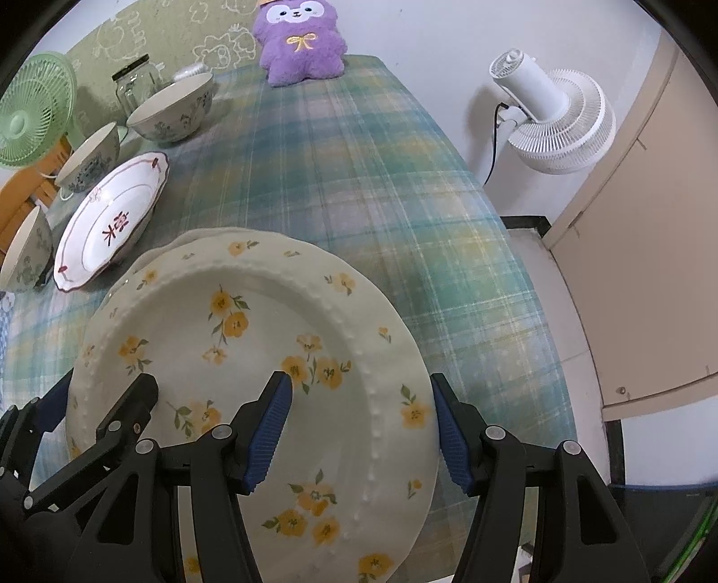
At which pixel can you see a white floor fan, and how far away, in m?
(552,117), 0.340 m

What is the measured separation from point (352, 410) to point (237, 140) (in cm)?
30.3

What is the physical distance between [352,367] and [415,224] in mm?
131

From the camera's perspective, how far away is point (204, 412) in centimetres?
12.3

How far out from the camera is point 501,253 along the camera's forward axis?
0.188 m

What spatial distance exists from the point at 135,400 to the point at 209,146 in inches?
11.29

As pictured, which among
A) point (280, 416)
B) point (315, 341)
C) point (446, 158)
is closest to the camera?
point (280, 416)

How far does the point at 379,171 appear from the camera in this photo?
222 mm

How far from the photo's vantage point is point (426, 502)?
0.081 meters

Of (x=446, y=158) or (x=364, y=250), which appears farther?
(x=446, y=158)

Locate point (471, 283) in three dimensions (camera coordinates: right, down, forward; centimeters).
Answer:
(7.9, -1.6, 17.8)

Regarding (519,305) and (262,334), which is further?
(519,305)

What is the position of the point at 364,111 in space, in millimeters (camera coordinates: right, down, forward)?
(10, -233, 268)

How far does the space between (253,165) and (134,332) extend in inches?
7.44

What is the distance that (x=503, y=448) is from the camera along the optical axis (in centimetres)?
6.4

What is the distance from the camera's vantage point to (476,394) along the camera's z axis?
5.88 inches

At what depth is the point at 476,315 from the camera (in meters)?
0.169

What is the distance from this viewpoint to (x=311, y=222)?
7.79 inches
